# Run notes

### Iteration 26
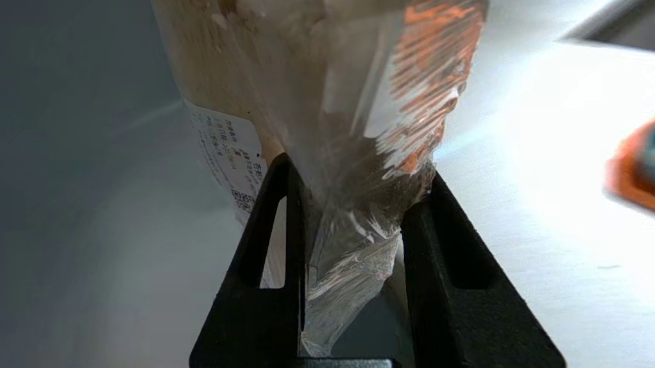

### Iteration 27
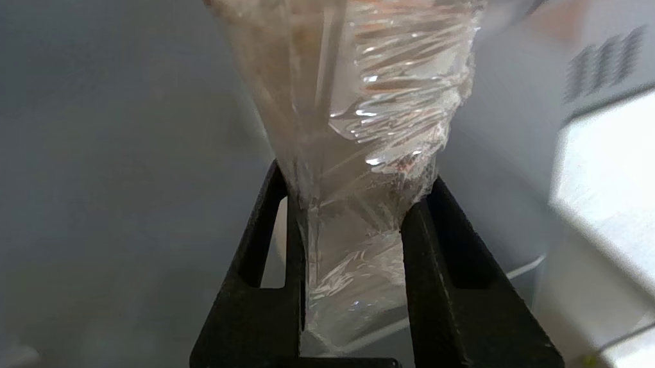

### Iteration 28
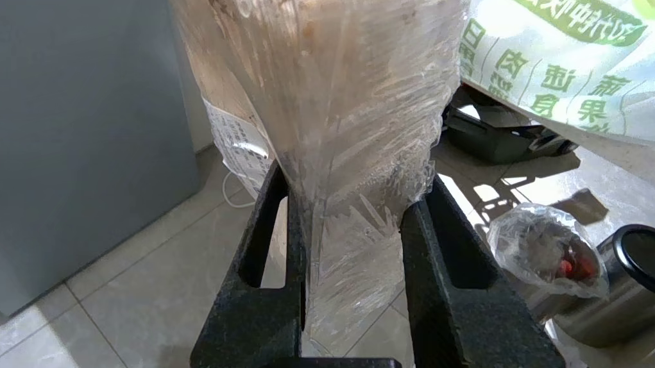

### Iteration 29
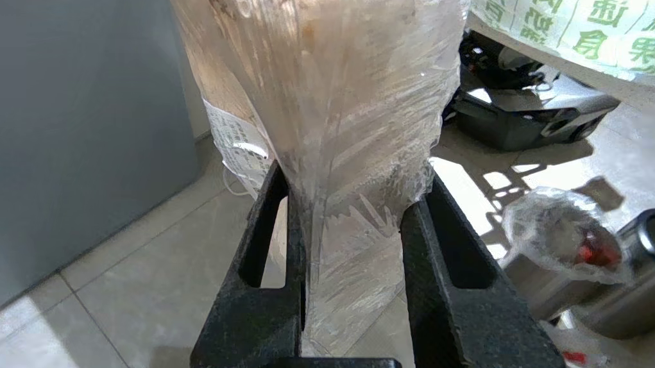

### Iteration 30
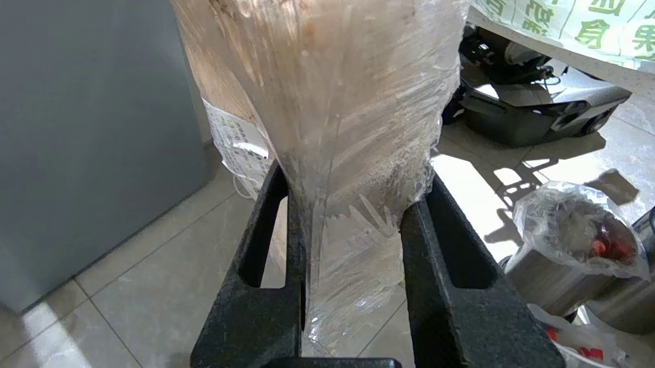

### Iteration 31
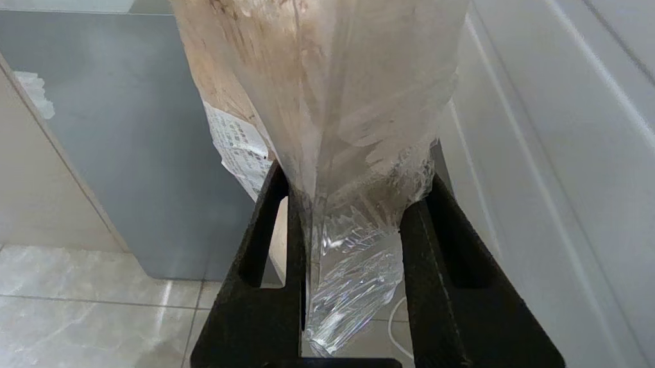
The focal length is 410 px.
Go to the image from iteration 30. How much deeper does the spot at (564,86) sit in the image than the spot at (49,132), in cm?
~53.7 cm
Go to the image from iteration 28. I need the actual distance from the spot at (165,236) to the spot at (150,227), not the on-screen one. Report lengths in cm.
~5.5 cm
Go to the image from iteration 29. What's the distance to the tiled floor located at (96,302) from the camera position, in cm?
~101.6 cm
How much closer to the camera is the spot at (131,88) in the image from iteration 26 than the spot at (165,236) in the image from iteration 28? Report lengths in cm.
66.8 cm
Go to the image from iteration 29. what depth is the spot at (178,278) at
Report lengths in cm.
~107.3 cm
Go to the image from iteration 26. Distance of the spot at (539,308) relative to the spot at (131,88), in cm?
~60.9 cm
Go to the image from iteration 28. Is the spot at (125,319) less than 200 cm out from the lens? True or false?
true
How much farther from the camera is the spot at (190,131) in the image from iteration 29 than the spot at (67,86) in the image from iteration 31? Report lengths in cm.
50.6 cm
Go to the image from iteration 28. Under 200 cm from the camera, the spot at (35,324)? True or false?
true
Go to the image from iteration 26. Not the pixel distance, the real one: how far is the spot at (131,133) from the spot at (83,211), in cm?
~13.4 cm
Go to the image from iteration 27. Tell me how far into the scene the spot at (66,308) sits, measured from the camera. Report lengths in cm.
~36.9 cm
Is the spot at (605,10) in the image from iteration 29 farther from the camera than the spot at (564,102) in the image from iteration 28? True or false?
false
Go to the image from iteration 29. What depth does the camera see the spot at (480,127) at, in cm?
~140.6 cm
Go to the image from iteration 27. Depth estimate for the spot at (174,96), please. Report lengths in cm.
~28.4 cm
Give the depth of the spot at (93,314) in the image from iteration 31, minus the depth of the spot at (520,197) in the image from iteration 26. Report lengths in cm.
33.2 cm
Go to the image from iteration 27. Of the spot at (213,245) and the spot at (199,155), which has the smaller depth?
the spot at (199,155)
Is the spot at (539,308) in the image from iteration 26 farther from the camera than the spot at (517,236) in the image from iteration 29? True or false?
false
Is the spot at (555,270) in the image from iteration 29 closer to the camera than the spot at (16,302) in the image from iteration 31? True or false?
true
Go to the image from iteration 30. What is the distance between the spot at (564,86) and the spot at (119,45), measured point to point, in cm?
~127.0 cm
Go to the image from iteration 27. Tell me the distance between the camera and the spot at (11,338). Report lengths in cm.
~37.2 cm
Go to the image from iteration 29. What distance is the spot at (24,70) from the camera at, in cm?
~70.1 cm
